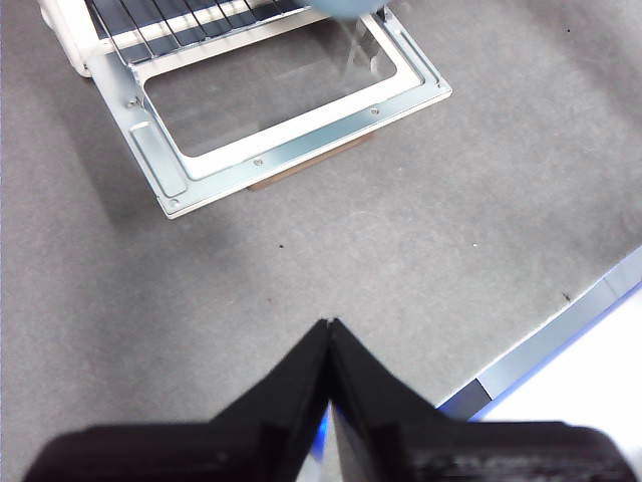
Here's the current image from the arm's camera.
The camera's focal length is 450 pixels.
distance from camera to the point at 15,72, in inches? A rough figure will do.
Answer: approximately 16 in
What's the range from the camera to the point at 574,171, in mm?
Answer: approximately 488 mm
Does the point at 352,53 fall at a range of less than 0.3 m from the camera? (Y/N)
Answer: N
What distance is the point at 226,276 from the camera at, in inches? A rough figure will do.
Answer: approximately 15 in
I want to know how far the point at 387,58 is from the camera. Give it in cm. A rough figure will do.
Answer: approximately 45 cm
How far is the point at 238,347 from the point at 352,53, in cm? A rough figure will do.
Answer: approximately 33 cm
